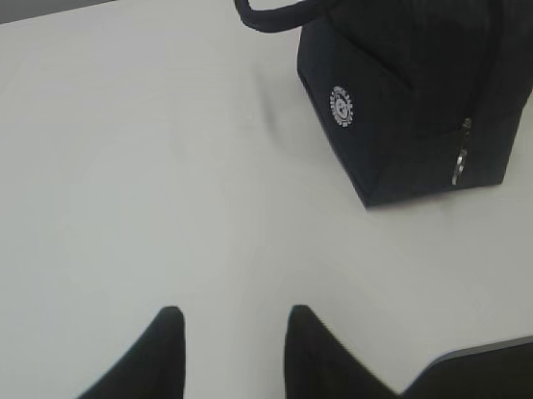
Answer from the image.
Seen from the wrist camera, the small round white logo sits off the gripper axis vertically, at 1.9 centimetres up.
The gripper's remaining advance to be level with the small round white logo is 30.6 centimetres.
